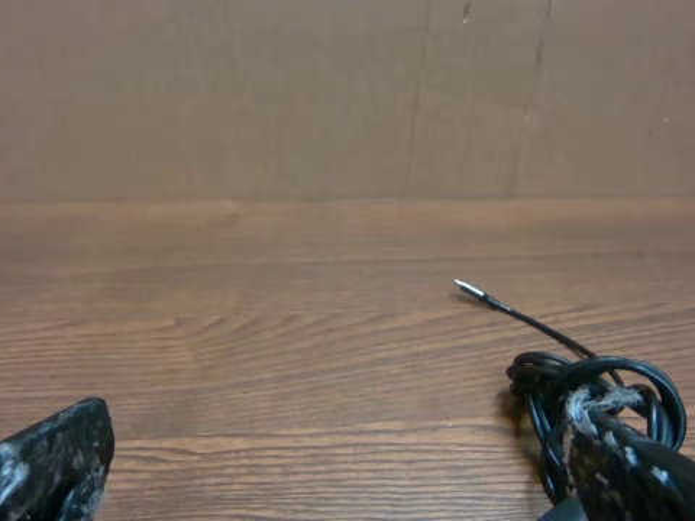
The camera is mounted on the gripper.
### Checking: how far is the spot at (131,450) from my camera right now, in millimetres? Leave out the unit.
281

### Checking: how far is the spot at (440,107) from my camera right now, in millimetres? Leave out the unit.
583

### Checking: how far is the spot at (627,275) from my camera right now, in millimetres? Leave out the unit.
475

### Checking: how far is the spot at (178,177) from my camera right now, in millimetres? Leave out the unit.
592

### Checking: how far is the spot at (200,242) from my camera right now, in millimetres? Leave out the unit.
509

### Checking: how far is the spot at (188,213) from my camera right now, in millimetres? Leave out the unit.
570

